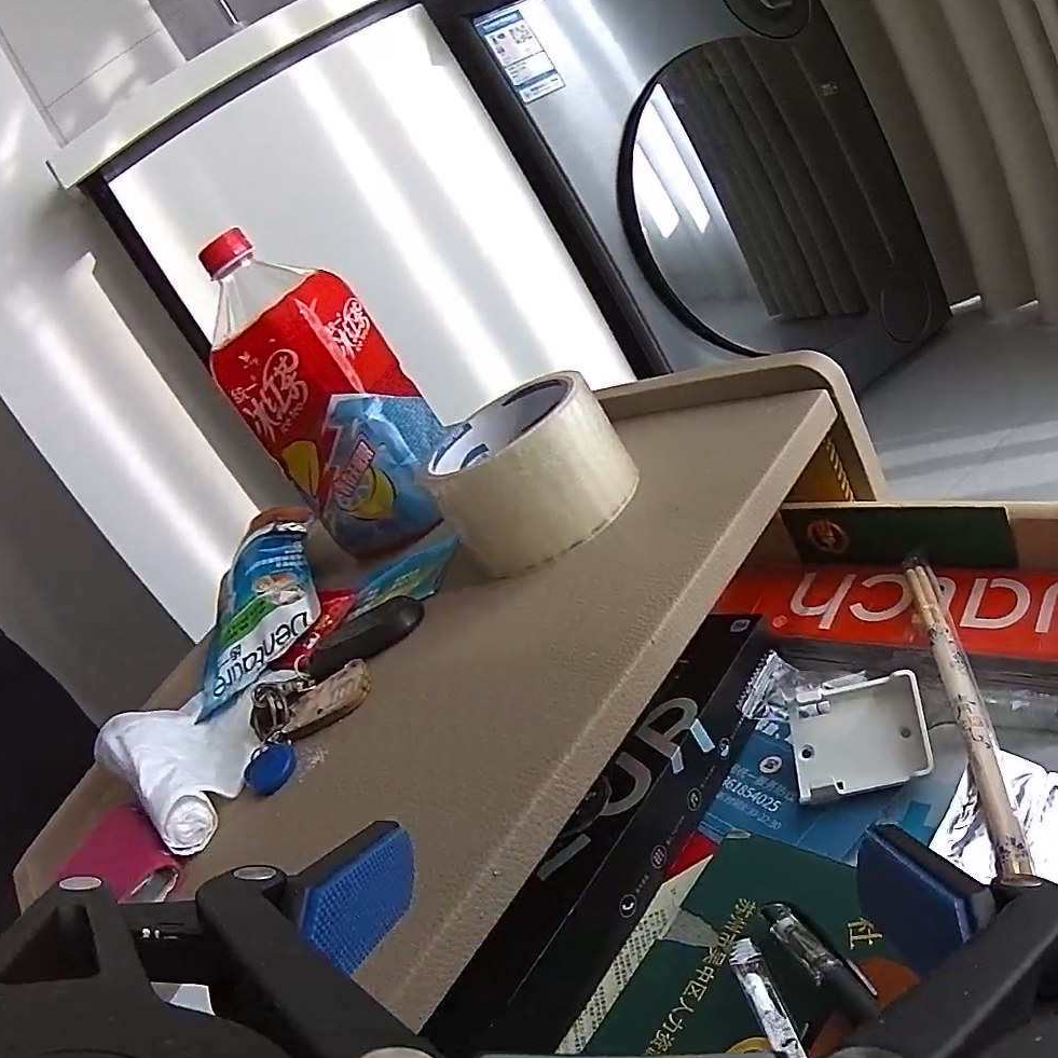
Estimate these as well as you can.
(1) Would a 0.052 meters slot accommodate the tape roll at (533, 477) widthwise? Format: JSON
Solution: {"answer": false}
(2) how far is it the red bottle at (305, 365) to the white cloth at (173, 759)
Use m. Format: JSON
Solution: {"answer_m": 0.214}
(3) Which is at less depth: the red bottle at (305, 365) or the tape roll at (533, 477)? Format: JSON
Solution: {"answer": "tape roll"}
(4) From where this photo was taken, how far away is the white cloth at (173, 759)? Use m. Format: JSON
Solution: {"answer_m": 0.345}
